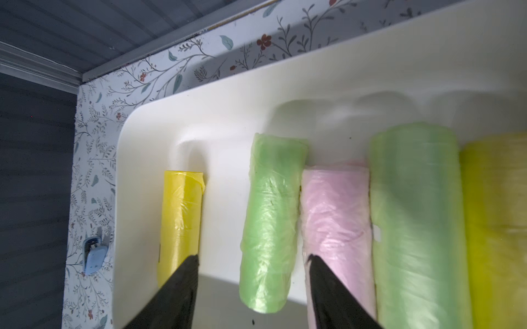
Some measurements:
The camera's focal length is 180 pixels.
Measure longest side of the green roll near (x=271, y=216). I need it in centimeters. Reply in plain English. Estimated 13.6 cm.
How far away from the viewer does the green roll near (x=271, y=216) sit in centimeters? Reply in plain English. It's about 14.9 cm away.
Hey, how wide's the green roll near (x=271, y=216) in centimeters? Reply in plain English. 4.7 cm
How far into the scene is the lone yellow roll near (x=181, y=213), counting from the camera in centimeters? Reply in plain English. The lone yellow roll near (x=181, y=213) sits about 21.1 cm away.
